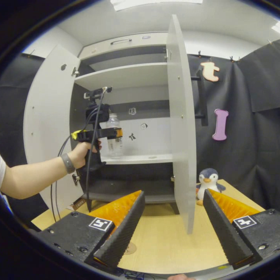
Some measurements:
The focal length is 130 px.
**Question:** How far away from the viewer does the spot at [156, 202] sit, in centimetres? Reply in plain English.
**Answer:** Estimated at 48.6 cm.

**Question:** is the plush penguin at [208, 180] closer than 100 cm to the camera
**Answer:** yep

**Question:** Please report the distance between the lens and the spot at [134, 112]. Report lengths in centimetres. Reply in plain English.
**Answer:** That's 73.8 cm.

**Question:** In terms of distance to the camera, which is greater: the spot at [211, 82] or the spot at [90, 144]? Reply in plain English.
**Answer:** I think the spot at [211, 82].

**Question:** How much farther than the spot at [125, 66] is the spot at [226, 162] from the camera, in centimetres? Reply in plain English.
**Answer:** It's 43.8 cm deeper.

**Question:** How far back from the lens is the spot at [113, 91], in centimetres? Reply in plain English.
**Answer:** The depth is 74.8 cm.

